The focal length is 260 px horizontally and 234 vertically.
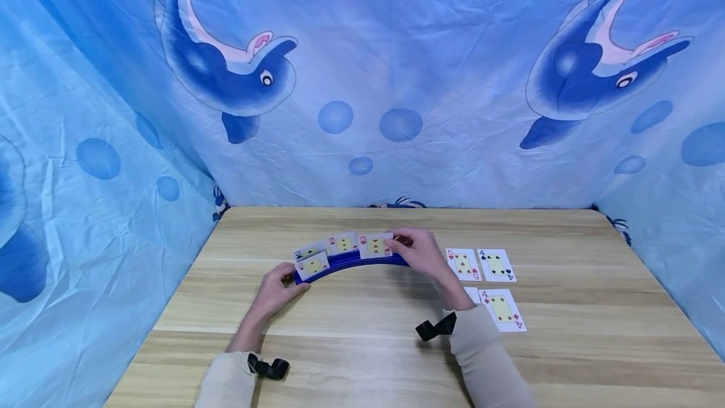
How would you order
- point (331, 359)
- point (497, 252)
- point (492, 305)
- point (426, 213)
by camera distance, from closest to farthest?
point (331, 359)
point (492, 305)
point (497, 252)
point (426, 213)

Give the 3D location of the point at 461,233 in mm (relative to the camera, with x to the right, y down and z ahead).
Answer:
(228, 83, 646)

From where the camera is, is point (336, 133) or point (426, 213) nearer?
point (336, 133)

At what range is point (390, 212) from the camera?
0.712 meters

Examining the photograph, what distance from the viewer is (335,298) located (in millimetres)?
533

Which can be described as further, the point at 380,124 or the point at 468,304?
the point at 380,124

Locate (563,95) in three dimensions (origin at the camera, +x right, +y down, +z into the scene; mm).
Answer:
(352, -217, 476)

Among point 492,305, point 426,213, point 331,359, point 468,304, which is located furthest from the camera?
point 426,213

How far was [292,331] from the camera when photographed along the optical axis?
19.26 inches

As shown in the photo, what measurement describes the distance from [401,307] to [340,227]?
0.854 feet

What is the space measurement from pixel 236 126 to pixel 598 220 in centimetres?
89.6

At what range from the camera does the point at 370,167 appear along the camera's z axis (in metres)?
0.623

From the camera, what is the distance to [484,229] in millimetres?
656

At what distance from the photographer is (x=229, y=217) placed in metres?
0.703

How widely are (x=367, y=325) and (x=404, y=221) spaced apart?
29.5 cm

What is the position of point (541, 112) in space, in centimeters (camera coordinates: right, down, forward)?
(32.9, -19.3, 49.9)

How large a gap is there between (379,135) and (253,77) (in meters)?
0.264

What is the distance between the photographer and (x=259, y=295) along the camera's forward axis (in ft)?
1.603

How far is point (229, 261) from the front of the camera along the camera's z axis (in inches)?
23.85

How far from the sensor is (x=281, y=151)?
594 mm

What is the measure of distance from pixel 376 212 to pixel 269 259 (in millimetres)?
296

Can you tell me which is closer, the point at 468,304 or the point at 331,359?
the point at 468,304

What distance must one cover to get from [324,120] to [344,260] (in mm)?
328
